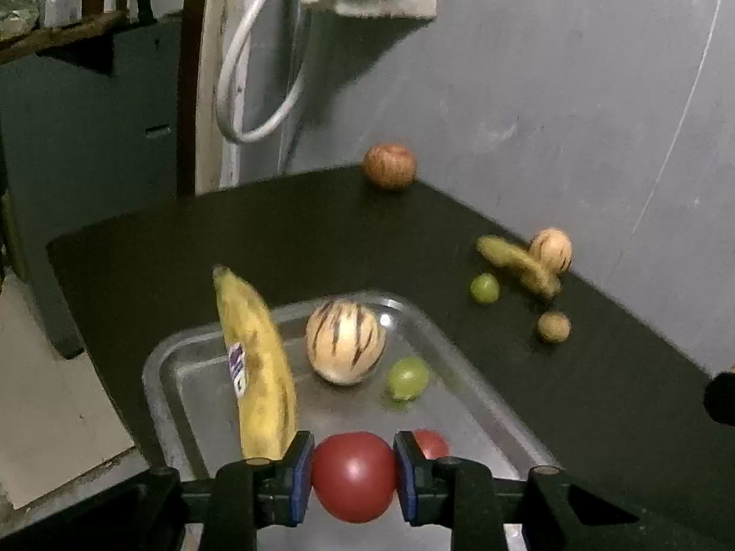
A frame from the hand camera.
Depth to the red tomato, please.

About 0.134 meters.

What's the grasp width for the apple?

That'd be about 0.068 meters.

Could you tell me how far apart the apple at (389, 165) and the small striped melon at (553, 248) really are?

About 0.215 meters, straight-line.

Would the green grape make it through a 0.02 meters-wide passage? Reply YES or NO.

NO.

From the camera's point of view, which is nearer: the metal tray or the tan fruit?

The metal tray, by the look of it.

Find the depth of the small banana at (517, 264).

Somewhere near 0.424 meters.

